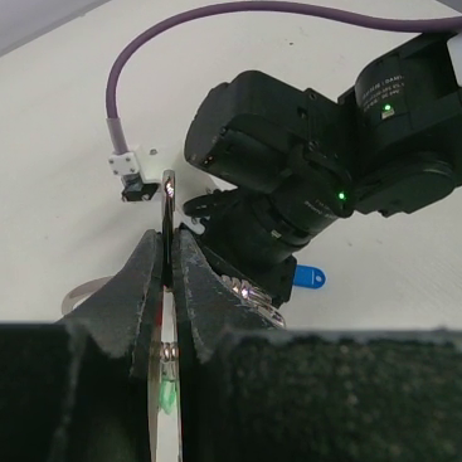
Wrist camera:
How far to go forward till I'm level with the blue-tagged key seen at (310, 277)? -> 151 millimeters in the pointing direction.
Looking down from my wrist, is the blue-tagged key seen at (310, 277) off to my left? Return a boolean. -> false
